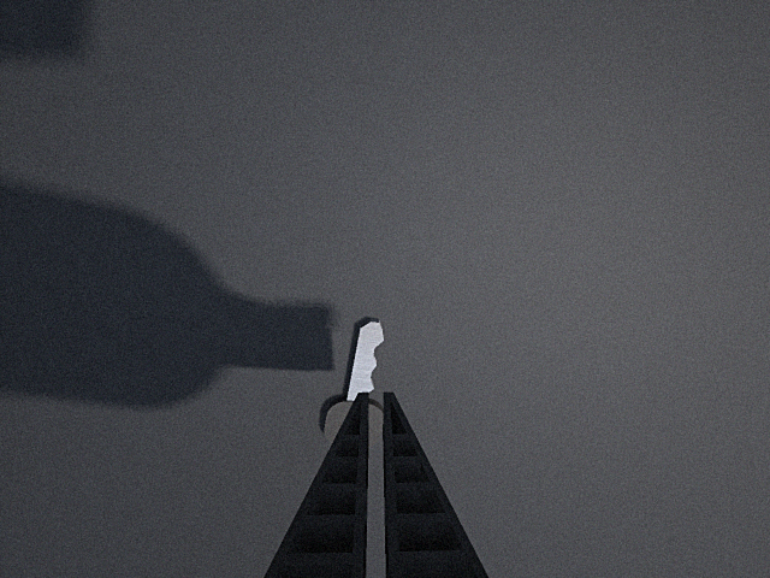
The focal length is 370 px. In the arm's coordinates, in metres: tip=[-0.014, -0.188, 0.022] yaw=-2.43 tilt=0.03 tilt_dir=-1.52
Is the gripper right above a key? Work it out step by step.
Key: pixel (360, 383)
Where the gripper would land: (374, 367)
Error right in the image ~ -0.004 m
Error up in the image ~ -0.007 m
Image right, in the arm's axes = (cos(yaw), sin(yaw)) = (cos(-2.43), sin(-2.43)) = (-0.757, -0.653)
Image up, in the arm's axes = (-sin(yaw), cos(yaw)) = (0.653, -0.757)
Move = error right * image right + error up * image up = -0.004 * (-0.757, -0.653) + (-0.007) * (0.653, -0.757) = (-0.002, 0.008) m
New position = tip + move = (-0.014, -0.188) + (-0.002, 0.008) = (-0.016, -0.180) m
Length of the move = sqrt((-0.002)**2 + 0.008**2) = 0.008 m
Lined up (within 0.02 m)? 0.008 < 0.02, so yes
